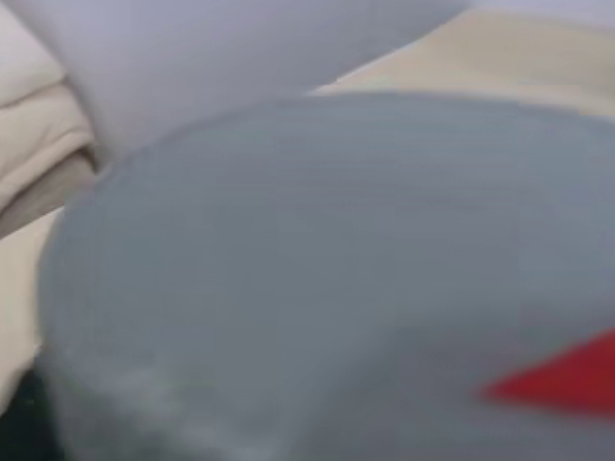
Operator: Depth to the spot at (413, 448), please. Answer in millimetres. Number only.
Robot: 60
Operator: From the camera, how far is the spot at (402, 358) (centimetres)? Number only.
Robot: 7.4
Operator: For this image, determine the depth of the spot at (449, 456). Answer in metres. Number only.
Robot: 0.060
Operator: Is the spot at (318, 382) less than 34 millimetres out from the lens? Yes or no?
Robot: no
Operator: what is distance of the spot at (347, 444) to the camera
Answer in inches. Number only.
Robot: 2.4
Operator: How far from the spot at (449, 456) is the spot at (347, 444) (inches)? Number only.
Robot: 0.3
